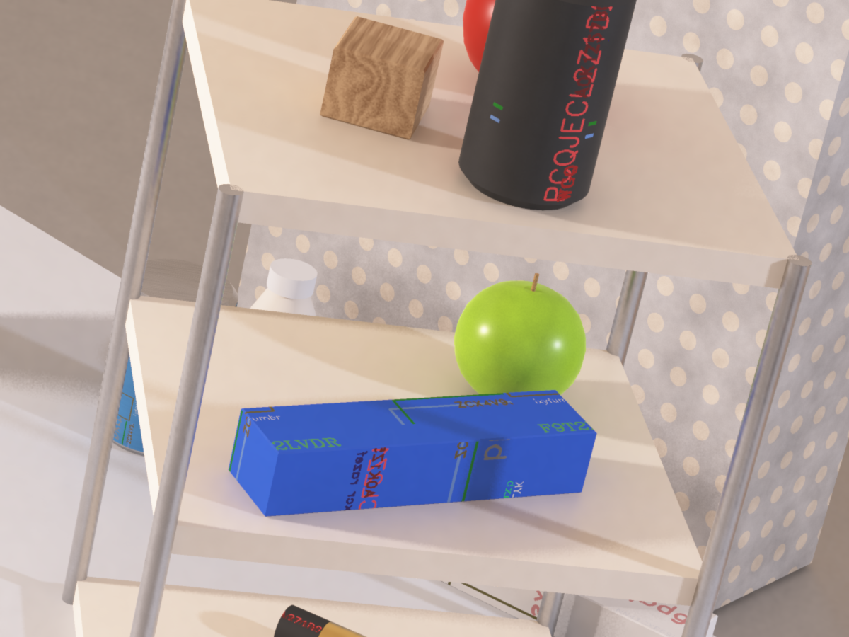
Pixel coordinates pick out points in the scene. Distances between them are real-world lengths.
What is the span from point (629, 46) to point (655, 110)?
5.618ft

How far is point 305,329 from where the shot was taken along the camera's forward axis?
1.963 metres

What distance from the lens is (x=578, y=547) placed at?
180.4 cm

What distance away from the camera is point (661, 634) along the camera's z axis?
208.0 cm

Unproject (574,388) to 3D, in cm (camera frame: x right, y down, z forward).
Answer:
(8.5, 4.0, 196.6)

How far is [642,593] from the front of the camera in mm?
1799

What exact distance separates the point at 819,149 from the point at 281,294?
1.365m

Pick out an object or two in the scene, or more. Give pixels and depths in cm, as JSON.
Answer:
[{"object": "box", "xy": [409, 451], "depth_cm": 178.7}]

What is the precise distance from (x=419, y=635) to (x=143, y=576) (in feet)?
1.128

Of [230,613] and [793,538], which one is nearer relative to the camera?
[230,613]

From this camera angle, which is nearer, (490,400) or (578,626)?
(490,400)

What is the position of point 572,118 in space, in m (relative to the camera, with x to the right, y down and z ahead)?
(0.072, -0.097, 1.682)

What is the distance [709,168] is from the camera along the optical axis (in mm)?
1802

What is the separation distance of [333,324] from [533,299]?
134 mm

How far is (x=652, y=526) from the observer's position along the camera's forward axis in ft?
6.037

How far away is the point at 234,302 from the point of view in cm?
219.5

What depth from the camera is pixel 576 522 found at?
5.994ft
